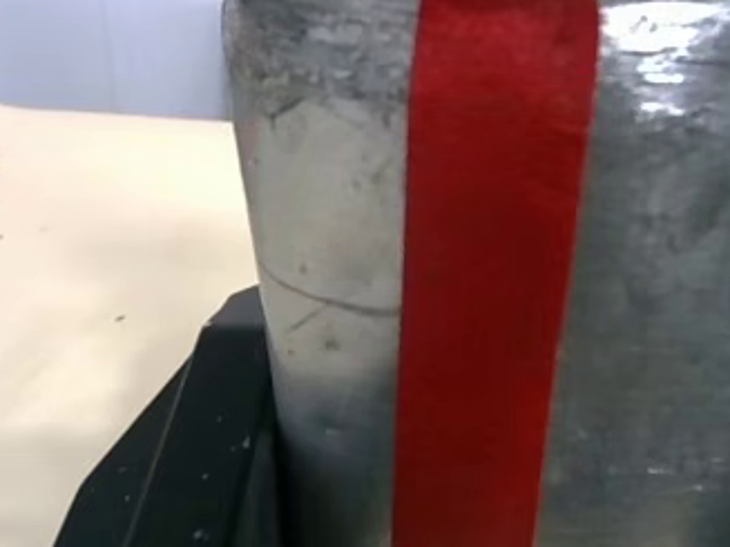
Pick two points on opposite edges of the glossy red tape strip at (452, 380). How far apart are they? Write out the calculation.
Physical span ≈ 1.0 cm
Endpoints: (398, 376), (551, 390)
Span in the image = √((551 − 398)² + (390 − 376)²) = 154 px
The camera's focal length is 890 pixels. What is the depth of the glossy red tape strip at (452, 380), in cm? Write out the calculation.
Distance = focal length × physical span / span in the image = 890 × 1.0 / 154 = 5.8 cm
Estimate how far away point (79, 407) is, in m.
0.351
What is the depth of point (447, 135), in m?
0.054
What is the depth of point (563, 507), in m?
0.061
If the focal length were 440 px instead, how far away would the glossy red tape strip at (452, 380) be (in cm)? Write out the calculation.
Distance = focal length × physical span / span in the image = 440 × 1.0 / 154 = 2.9 cm
